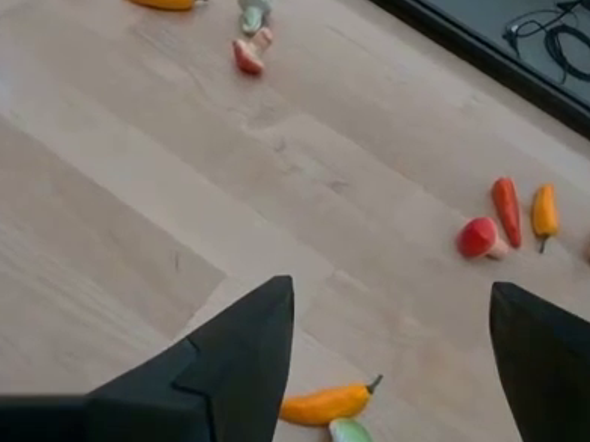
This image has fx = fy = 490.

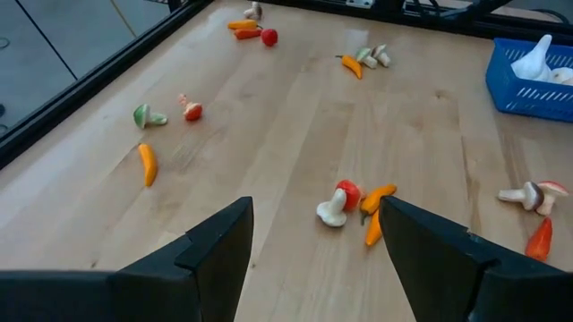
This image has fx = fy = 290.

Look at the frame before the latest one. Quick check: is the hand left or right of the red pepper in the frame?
Left.

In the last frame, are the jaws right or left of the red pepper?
Left.

